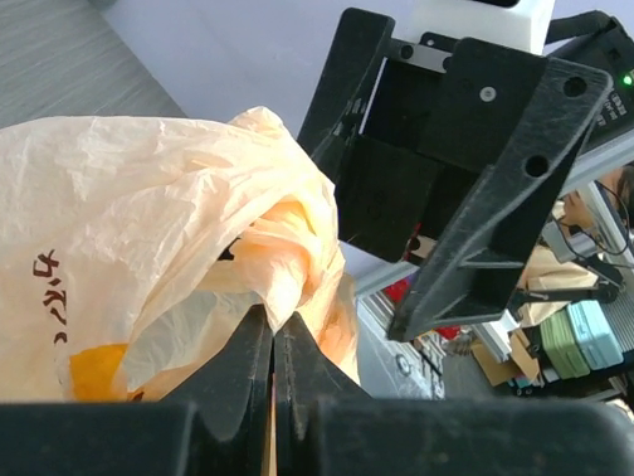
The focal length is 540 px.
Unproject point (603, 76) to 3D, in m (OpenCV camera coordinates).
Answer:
(0.100, -0.057, 0.199)

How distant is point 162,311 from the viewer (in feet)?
0.445

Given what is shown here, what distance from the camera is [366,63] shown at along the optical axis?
0.742ft

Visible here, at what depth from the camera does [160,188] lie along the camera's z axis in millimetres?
145

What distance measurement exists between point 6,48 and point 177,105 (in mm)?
251

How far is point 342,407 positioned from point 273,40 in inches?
28.60

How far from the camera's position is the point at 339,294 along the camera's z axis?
6.75 inches

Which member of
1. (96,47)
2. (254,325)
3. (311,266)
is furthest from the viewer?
(96,47)

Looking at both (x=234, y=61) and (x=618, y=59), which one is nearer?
(x=618, y=59)

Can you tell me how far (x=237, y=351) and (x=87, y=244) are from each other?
0.063 meters

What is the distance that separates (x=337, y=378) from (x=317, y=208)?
7.3cm

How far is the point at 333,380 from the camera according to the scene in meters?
0.091

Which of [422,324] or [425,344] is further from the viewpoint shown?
[425,344]

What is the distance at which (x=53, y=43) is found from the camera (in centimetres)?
56.8

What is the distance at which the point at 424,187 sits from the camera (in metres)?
0.240

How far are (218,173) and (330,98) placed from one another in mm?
91

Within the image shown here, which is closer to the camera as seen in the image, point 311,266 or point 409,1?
point 311,266

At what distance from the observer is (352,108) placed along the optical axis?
227mm

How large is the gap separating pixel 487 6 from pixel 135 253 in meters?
0.184

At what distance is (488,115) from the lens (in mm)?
225

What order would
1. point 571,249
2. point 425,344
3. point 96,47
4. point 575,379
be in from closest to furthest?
point 96,47 → point 571,249 → point 425,344 → point 575,379

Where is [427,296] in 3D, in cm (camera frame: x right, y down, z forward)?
(3.4, 1.8, 17.3)

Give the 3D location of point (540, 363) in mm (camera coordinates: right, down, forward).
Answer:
(1767, 996, 4406)
